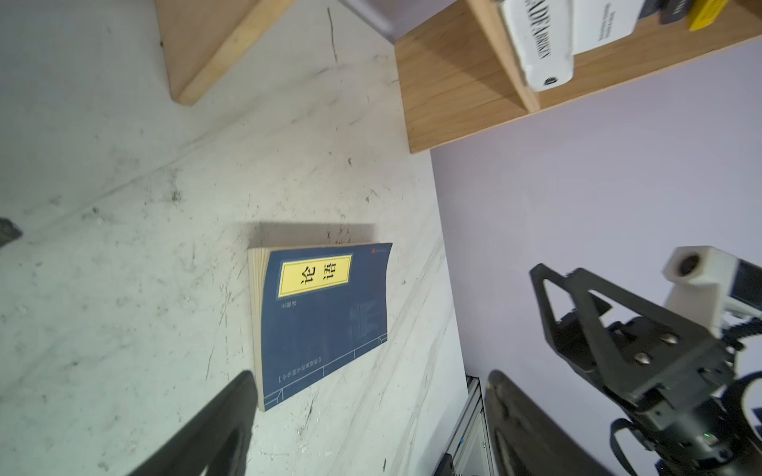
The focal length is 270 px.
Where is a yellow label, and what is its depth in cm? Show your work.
Pixel: (308, 275)
Edges: (311, 259), (317, 289)
Apparent size = √((317 - 311)² + (289 - 259)²) = 31 px
Real size ≈ 3.1 cm
Distance from the camera = focal length · real size / apparent size = 270 · 3.1 / 31 = 27.0 cm
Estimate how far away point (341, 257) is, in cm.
29.6
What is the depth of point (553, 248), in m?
0.540
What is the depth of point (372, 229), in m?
0.391
